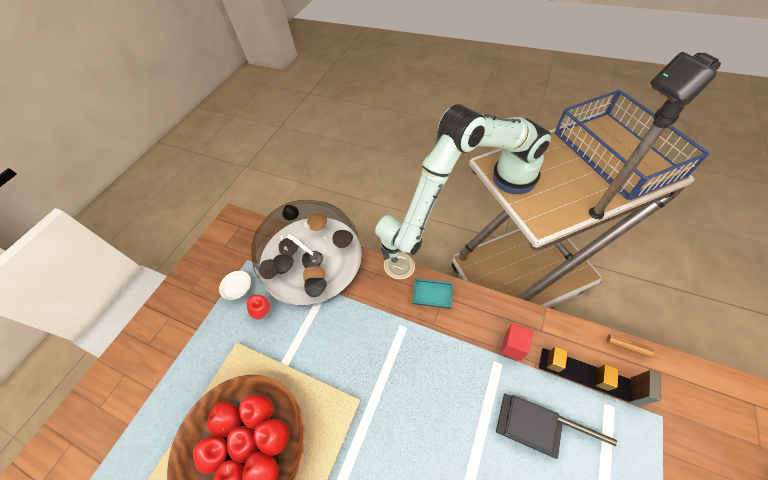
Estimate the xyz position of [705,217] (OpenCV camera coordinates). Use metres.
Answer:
(2.175, -0.152, 2.289)

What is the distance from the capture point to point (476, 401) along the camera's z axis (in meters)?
1.112

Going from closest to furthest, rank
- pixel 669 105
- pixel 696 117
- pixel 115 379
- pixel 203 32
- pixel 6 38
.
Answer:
pixel 669 105 → pixel 115 379 → pixel 6 38 → pixel 696 117 → pixel 203 32

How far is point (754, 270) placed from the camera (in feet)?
6.756

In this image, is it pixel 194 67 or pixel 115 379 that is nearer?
pixel 115 379

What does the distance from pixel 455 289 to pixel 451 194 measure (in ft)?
4.489

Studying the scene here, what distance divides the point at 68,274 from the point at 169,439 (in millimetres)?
959

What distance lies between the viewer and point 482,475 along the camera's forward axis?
1.003 meters

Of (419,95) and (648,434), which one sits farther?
(419,95)

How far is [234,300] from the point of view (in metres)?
1.386

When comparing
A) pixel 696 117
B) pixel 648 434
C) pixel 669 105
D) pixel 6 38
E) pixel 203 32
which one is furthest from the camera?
pixel 203 32

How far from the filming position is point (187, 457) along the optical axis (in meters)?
1.020

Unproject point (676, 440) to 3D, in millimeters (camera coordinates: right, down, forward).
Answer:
(879, 603, 1017)

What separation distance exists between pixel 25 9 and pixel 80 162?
3.330 ft

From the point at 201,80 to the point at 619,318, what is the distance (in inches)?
162.65

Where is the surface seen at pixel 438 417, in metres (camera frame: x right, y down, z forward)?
(0.176, 0.575, 1.095)

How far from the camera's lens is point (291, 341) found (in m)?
1.272

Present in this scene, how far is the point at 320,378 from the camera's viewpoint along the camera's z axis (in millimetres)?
1191

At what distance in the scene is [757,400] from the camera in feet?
3.466

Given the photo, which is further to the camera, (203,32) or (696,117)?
(203,32)

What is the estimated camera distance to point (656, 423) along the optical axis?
3.408 feet

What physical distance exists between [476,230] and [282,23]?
299.7 cm

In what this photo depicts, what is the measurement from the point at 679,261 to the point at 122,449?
2.959 m
